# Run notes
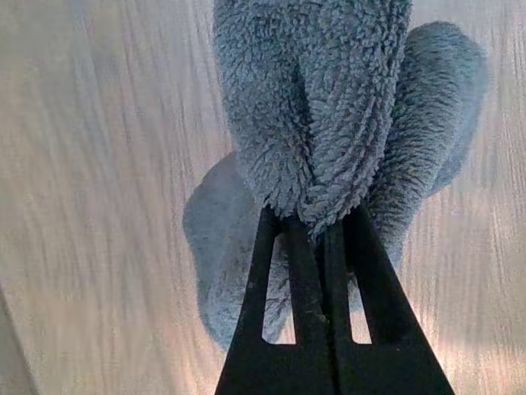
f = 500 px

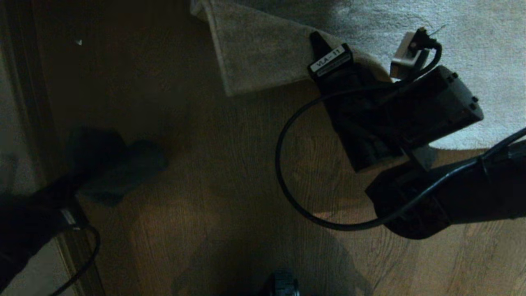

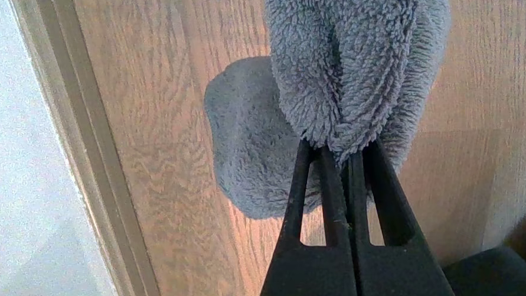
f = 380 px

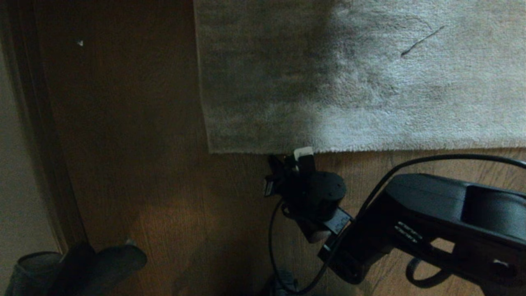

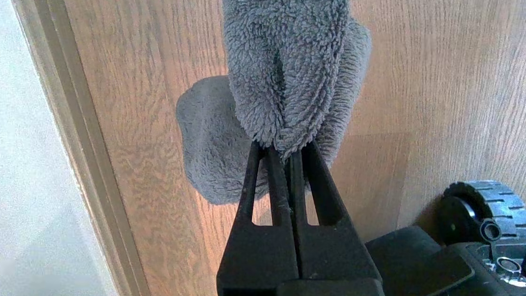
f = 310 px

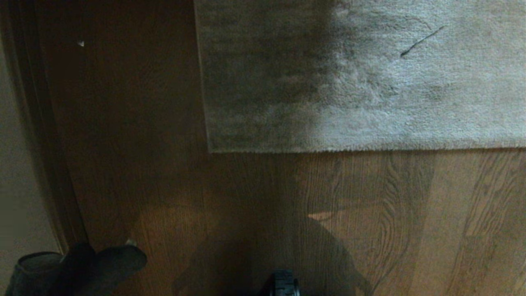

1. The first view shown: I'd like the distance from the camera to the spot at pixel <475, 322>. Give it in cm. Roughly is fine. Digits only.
37
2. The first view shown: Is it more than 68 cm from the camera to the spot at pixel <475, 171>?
no
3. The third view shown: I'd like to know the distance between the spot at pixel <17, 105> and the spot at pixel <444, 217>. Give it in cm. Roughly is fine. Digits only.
52
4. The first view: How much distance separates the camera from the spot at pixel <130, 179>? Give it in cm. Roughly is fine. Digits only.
34
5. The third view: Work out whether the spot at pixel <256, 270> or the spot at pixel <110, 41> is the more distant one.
spot at pixel <256, 270>
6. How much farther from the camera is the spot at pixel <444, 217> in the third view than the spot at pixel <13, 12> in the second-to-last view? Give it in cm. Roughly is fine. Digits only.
19
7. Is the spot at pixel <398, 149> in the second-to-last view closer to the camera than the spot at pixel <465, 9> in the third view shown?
no
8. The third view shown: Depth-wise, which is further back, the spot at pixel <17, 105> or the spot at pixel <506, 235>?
spot at pixel <506, 235>
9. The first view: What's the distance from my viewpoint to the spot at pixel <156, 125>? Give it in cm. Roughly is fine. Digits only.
33
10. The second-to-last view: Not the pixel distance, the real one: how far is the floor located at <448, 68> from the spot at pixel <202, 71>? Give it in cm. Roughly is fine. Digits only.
36
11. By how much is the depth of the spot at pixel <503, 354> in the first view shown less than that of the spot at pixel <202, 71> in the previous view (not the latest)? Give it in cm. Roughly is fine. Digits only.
7
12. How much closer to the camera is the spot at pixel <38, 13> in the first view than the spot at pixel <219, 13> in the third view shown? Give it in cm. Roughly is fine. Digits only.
13
